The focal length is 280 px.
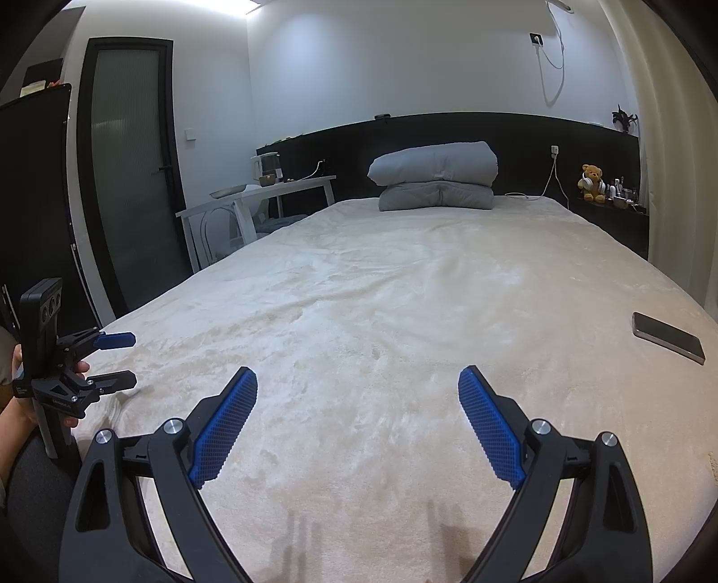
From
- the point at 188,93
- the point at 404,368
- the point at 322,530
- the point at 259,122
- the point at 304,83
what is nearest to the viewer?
the point at 322,530

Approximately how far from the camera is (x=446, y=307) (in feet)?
1.313

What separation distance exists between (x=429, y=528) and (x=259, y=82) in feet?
9.016

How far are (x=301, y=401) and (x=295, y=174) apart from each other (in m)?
2.086

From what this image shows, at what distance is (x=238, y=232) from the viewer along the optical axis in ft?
6.029

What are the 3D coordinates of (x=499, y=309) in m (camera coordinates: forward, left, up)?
(0.374, -0.215, -0.016)

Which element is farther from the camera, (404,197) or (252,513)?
(404,197)

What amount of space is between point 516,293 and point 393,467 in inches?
13.90

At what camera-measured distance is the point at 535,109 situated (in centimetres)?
119.2

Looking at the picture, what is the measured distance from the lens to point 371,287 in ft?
1.617

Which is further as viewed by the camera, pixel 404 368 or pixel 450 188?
pixel 450 188

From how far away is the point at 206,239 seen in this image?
1.489 meters

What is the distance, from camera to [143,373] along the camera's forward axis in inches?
12.87

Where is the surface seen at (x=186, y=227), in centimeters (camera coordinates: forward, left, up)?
(135.1, 98.1, 41.5)

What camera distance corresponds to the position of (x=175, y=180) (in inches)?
53.28

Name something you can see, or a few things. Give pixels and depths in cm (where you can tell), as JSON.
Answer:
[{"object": "white table", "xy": [264, 195], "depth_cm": 128.9}, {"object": "teddy bear", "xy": [592, 183]}, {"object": "black headboard", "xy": [529, 135], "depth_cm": 126.2}, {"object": "folded grey duvet", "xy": [434, 186], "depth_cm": 127.7}, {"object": "dark phone", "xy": [667, 337]}]

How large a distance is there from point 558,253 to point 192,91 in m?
2.258

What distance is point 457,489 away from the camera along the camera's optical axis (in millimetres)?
159
